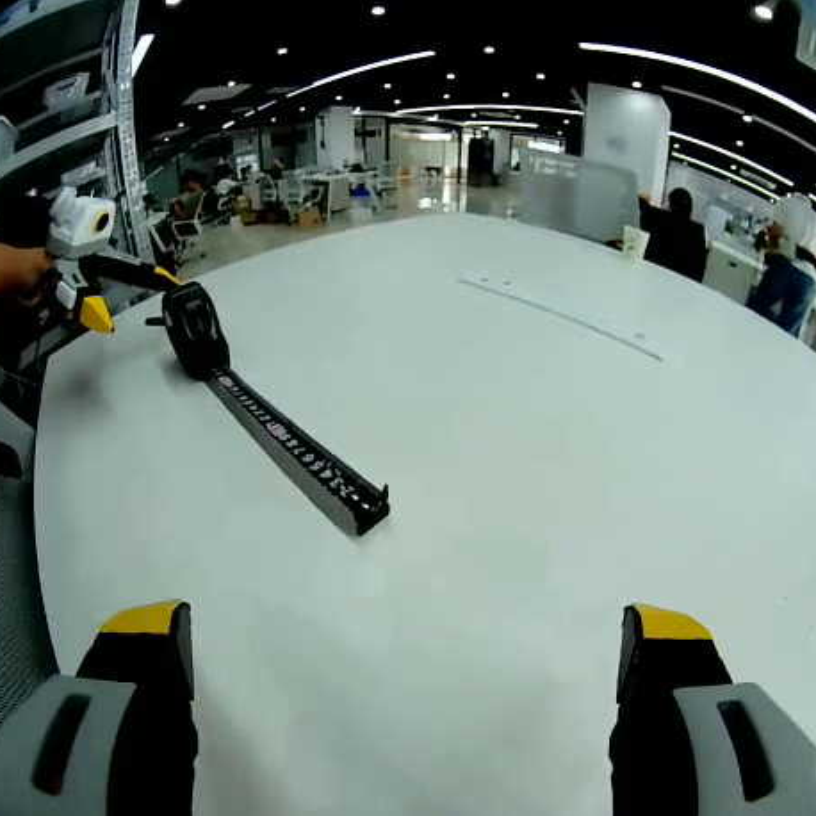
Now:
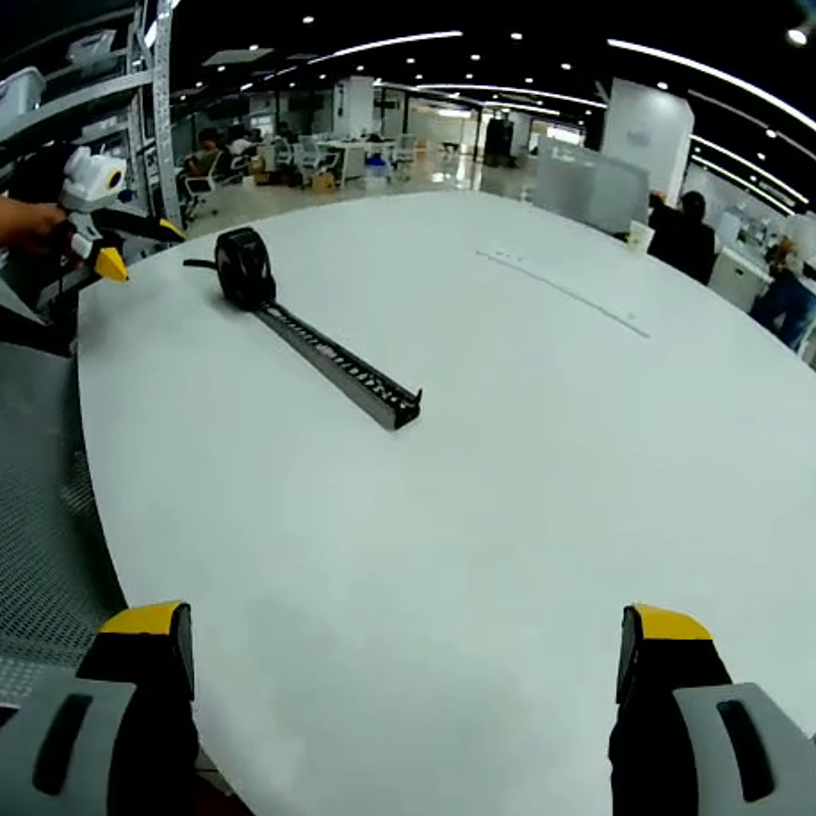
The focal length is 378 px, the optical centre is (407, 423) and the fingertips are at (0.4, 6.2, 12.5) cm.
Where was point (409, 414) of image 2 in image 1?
[374, 517]
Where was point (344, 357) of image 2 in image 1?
[298, 438]
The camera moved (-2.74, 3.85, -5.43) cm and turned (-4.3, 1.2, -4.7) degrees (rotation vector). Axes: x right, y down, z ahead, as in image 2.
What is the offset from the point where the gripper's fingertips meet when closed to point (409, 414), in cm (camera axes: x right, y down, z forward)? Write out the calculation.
In image 1: (374, 517)
Lens distortion: small
Corrected for the turn = (374, 517) rotated by (4.3, -1.2, 4.7) degrees = (360, 484)
Parallax in y = 484 − 414 = 70 px
Pixels from centre = 484 − 423 = 61 px
Depth = (focal length × move down − pixels from centre × move ahead) ÷ parallax = (378 × 3.85 − 61 × (-5.43)) ÷ 70 = (1455.3 − (-331.23)) ÷ 70 = 1786.53 ÷ 70 = 25.5 cm
Right of the camera = (x − centre x) × depth ÷ focal length = (409 − 407) × 25.5 ÷ 378 = 0.1 cm
Down from the camera = (y − centre y) × depth ÷ focal length = (414 − 423) × 25.5 ÷ 378 = -0.6 cm
From the fingertips = (right, down, depth) − fingertips = (0.1, -0.6, 25.5) − (0.4, 6.2, 12.5) = (-0.3, -6.8, 13.0) cm
If I closed now, would that point be between the fingertips? no
